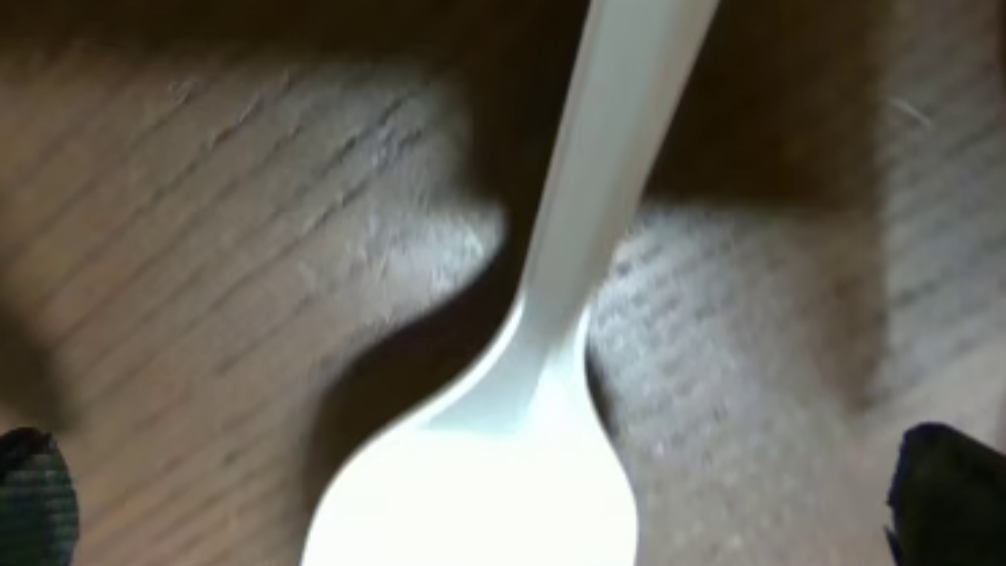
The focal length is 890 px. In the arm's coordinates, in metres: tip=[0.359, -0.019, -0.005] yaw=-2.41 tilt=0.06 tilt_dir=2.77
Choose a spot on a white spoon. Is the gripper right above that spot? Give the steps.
White spoon: pixel (469, 551)
Where the gripper would land: (462, 457)
Gap right in the picture ~ 0.002 m
Gap up in the picture ~ -0.015 m
Picture right, in the arm's axes = (cos(yaw), sin(yaw)) = (cos(-2.41), sin(-2.41)) = (-0.744, -0.668)
Picture up, in the arm's axes = (-sin(yaw), cos(yaw)) = (0.668, -0.744)
Move = gap right * picture right + gap up * picture up = 0.002 * (-0.744, -0.668) + (-0.015) * (0.668, -0.744) = (-0.012, 0.010) m
New position = tip + move = (0.359, -0.019) + (-0.012, 0.010) = (0.347, -0.009) m
Length of the move = sqrt((-0.012)**2 + 0.010**2) = 0.016 m
Lined up (within 0.02 m)? 0.016 < 0.02, so yes
